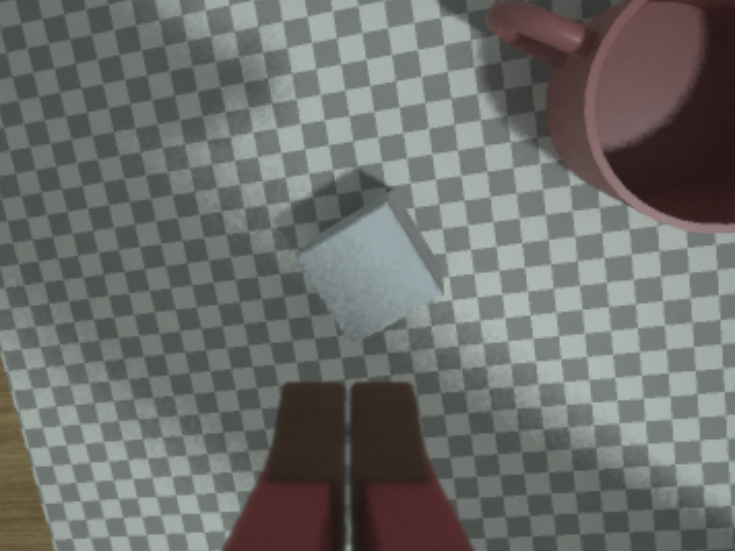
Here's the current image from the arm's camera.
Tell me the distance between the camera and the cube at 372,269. Approximately 27.2 centimeters.
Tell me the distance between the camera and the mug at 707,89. Approximately 28.0 centimeters.
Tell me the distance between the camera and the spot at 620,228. Approximately 30.2 centimeters.
